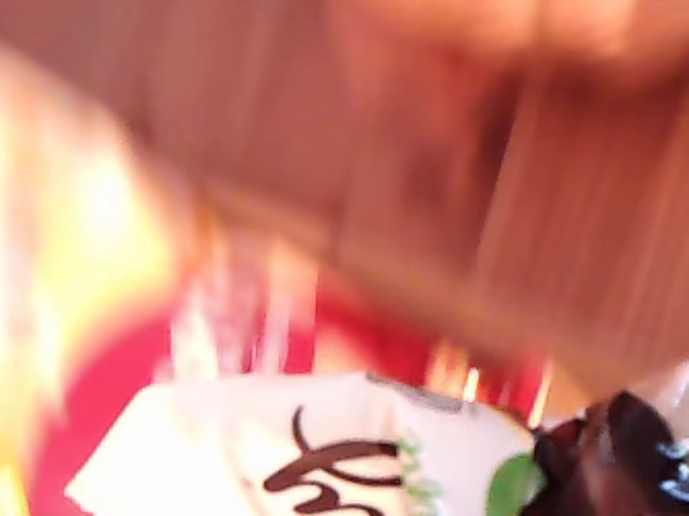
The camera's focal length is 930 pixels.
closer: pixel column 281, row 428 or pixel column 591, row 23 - Pixel column 281, row 428
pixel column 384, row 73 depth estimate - 300 mm
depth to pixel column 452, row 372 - 232 mm
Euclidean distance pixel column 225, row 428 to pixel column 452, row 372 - 106 mm
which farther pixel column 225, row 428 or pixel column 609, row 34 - Pixel column 609, row 34
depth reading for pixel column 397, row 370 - 226 mm
